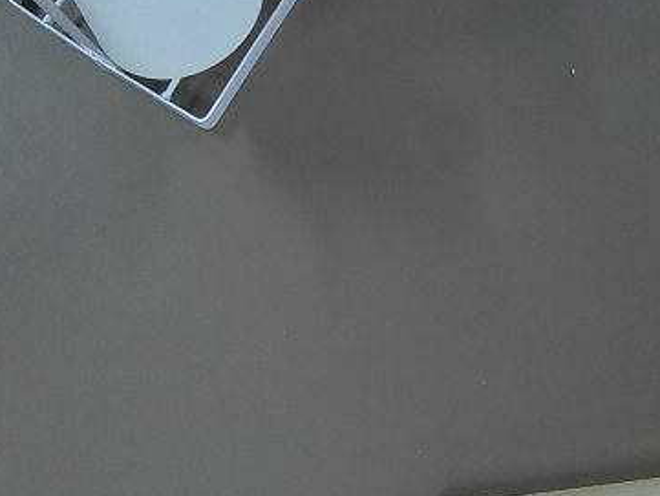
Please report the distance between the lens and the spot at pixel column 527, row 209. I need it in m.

approximately 0.418 meters

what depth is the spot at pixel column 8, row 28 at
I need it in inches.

approximately 18.1 inches

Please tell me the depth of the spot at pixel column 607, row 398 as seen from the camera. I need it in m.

approximately 0.402 meters

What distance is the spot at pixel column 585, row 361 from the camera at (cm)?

approximately 40.5 centimeters

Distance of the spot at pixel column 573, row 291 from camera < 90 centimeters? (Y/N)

Y

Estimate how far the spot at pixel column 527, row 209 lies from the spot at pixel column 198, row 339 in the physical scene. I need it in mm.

approximately 176 millimeters

